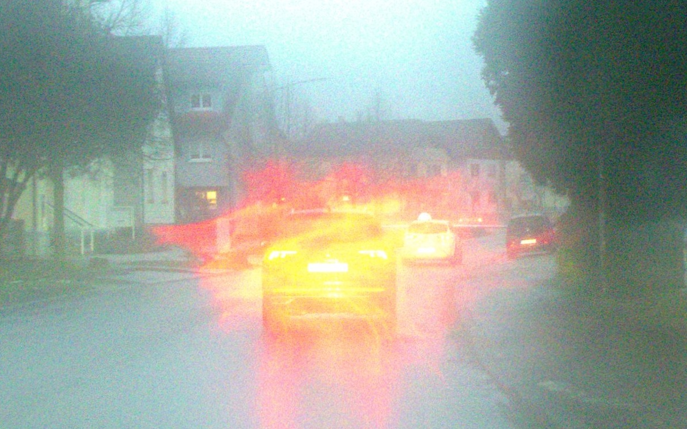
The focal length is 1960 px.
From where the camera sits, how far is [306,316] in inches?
990

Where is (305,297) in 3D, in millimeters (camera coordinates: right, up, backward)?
(-487, -1066, -25191)

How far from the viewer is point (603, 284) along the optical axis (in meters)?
35.5

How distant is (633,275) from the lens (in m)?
31.0

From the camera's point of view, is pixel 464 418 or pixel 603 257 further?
pixel 603 257

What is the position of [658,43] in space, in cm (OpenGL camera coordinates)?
(347, 187, -2168)

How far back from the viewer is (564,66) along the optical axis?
78.4ft

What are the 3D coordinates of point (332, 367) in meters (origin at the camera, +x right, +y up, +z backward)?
(-0.15, -1.97, -25.21)

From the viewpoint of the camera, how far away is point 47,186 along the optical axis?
73296 mm

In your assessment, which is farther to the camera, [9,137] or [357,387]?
[9,137]

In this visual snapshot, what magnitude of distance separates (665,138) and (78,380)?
37.8 feet

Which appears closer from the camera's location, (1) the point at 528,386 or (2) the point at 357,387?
(1) the point at 528,386

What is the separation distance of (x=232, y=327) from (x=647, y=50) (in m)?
6.69

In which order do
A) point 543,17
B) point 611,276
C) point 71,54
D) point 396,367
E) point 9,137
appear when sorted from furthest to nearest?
point 9,137 → point 71,54 → point 611,276 → point 543,17 → point 396,367

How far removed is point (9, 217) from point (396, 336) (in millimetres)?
39769

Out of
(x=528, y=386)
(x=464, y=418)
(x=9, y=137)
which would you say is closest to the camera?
(x=464, y=418)

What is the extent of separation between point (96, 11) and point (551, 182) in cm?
1814

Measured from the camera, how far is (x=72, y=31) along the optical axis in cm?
5303

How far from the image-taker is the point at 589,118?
80.7 ft

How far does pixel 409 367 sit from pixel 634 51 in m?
5.35

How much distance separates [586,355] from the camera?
1938 cm

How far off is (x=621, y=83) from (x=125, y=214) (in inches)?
2242

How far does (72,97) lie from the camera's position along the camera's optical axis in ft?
174
